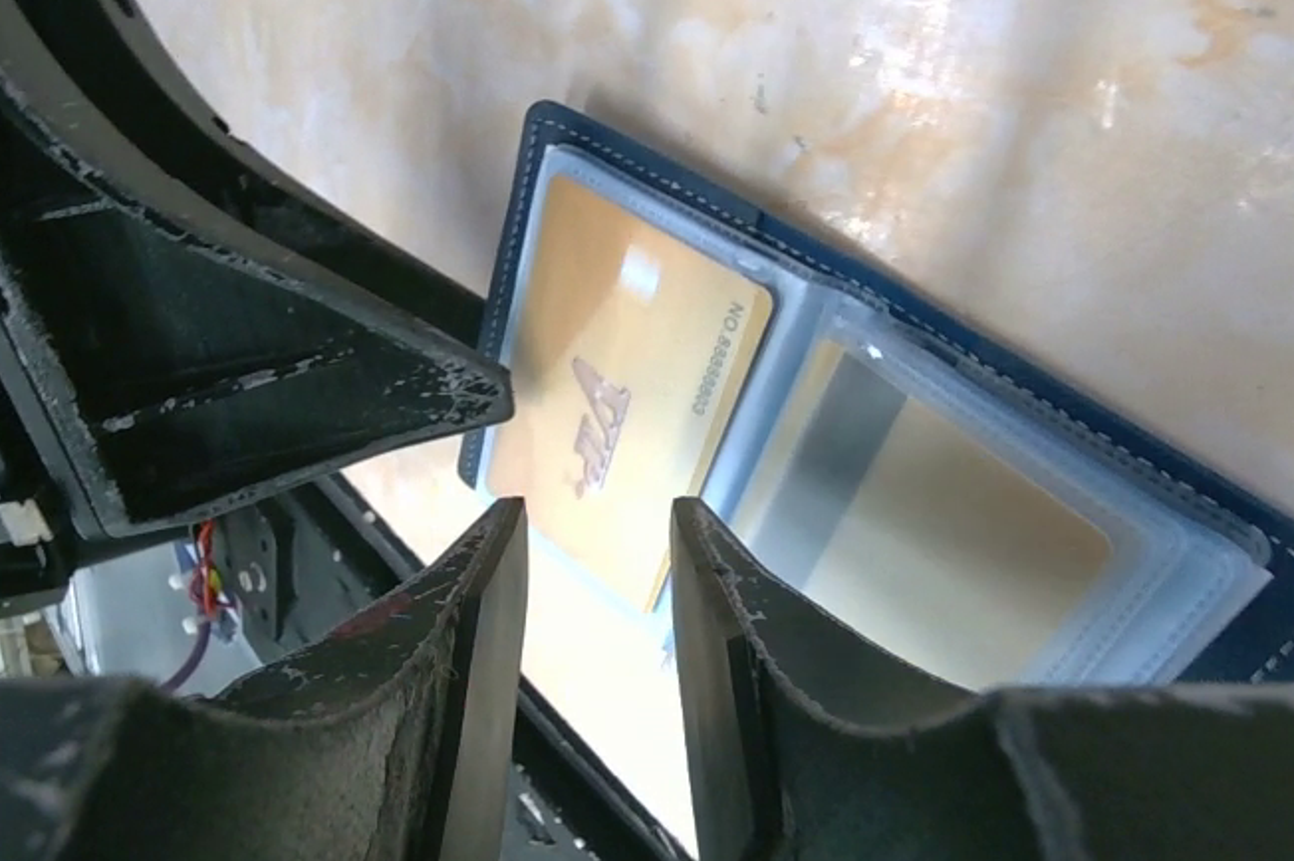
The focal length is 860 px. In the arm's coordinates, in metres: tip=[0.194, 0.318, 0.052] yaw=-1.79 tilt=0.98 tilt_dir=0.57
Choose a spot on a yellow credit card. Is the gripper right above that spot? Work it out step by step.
Yellow credit card: at (624, 391)
Spot straight below the gripper: (710, 476)
Error right in the image ≈ -0.022 m
Error up in the image ≈ 0.012 m
Image right, in the arm's axes = (cos(yaw), sin(yaw)) = (cos(-1.79), sin(-1.79)) = (-0.217, -0.976)
Image up, in the arm's axes = (-sin(yaw), cos(yaw)) = (0.976, -0.217)
Move = error right × image right + error up × image up = -0.022 × (-0.217, -0.976) + 0.012 × (0.976, -0.217) = (0.016, 0.019) m
Goal = tip + move = (0.194, 0.318) + (0.016, 0.019) = (0.210, 0.337) m
Distance to move = √(0.016² + 0.019²) = 0.025 m
Lined up (within 0.02 m)? 0.025 ≥ 0.02, so no
